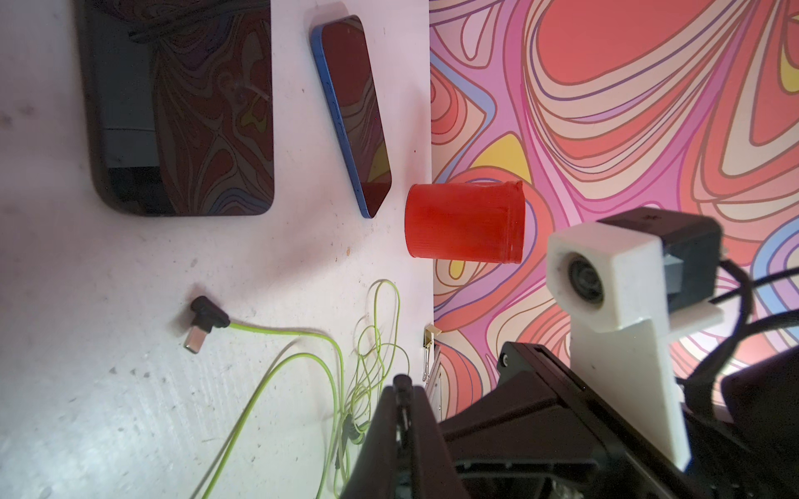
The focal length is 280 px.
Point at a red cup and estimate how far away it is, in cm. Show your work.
Location: (464, 221)
Edge pixels: (465, 183), (465, 260)
Size in the image = 260 - 183 = 77 px
Real size: about 9.9 cm
Depth = focal length * real size / size in the image = 280 * 9.9 / 77 = 36.0 cm
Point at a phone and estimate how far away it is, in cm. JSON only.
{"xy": [337, 38], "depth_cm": 20.5}
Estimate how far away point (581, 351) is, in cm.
14.4
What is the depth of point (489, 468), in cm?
11.4
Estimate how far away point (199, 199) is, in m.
0.119
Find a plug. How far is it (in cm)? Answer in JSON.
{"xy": [212, 317], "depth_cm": 12.7}
